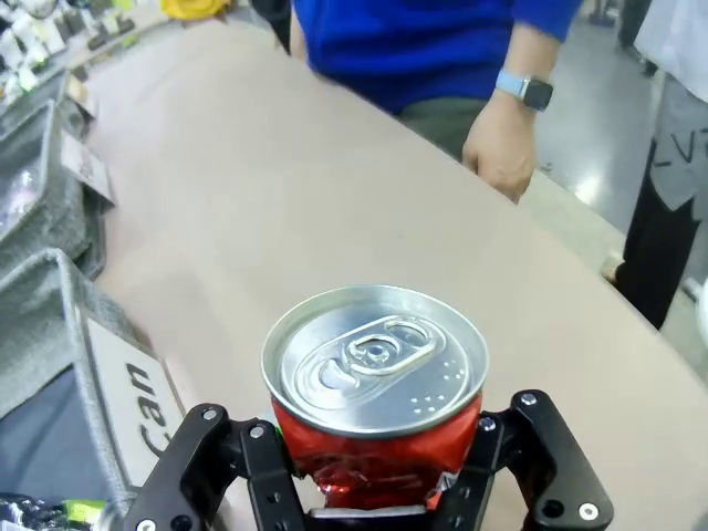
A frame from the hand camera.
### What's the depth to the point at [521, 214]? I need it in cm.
about 29.4 cm

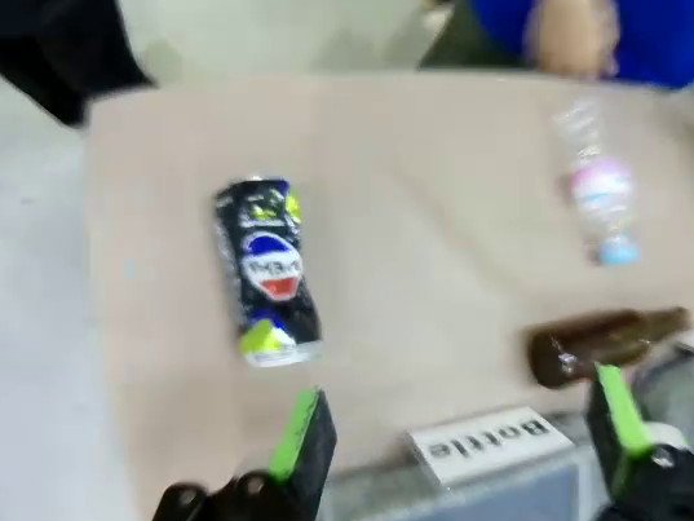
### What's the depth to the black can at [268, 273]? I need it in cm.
about 31.9 cm

